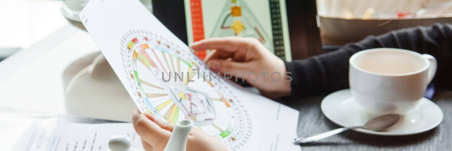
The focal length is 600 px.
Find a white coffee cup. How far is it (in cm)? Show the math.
Position in the image: (389, 79)
Edges: (350, 84), (436, 71)
Apparent size = √((436 - 350)² + (84 - 71)²) = 87 px
Real size ≈ 10.7 cm
Distance from the camera = focal length · real size / apparent size = 600 · 10.7 / 87 = 73.8 cm
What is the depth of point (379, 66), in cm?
80.0
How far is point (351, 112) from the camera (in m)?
0.770
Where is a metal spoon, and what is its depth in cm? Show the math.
Position in the image: (369, 125)
Edges: (295, 141), (399, 117)
Apparent size = √((399 - 295)² + (141 - 117)²) = 107 px
Real size ≈ 13.0 cm
Distance from the camera = focal length · real size / apparent size = 600 · 13.0 / 107 = 72.9 cm
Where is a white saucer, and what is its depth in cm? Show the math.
Position in the image: (358, 116)
Edges: (320, 107), (440, 122)
Apparent size = √((440 - 320)² + (122 - 107)²) = 121 px
Real size ≈ 15.4 cm
Distance from the camera = focal length · real size / apparent size = 600 · 15.4 / 121 = 76.4 cm
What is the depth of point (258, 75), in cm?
83.1
